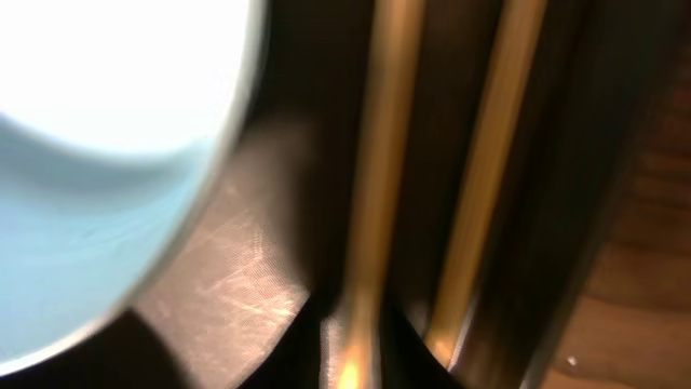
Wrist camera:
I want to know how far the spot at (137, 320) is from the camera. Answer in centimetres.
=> About 10.4 centimetres.
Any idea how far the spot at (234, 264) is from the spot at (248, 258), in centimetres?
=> My estimate is 0.4 centimetres.
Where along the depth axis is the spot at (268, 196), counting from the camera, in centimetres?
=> I'd estimate 9.1 centimetres.
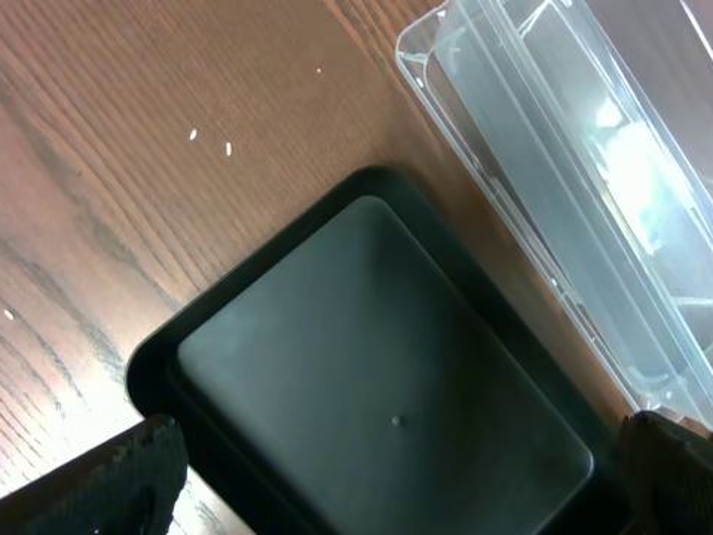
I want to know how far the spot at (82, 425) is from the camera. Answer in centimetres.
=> About 28.7 centimetres.
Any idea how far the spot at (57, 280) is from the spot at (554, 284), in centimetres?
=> My estimate is 30.8 centimetres.
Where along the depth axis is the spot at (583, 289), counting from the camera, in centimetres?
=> I'd estimate 31.6 centimetres.
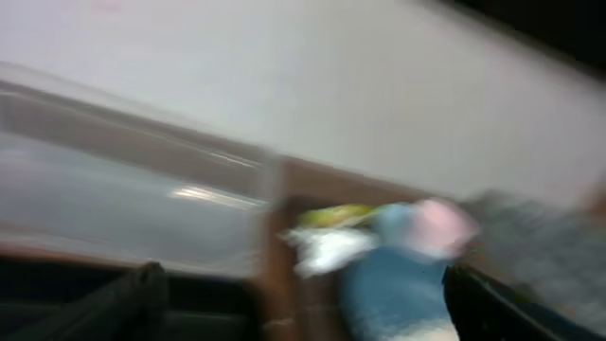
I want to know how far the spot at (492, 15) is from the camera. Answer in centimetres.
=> About 59.2 centimetres.
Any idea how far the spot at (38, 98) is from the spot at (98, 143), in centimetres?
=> My estimate is 15.3 centimetres.
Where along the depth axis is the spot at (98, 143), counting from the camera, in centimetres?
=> I'd estimate 44.8 centimetres.
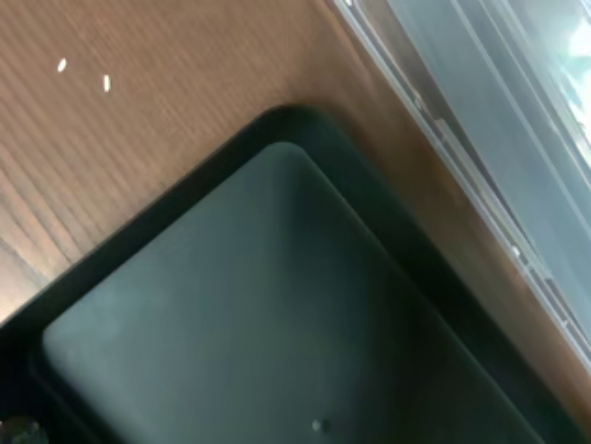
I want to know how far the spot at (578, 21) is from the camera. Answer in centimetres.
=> About 34.5 centimetres.
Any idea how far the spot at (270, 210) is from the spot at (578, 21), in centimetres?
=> My estimate is 21.2 centimetres.
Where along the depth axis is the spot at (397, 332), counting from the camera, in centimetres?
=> I'd estimate 31.2 centimetres.
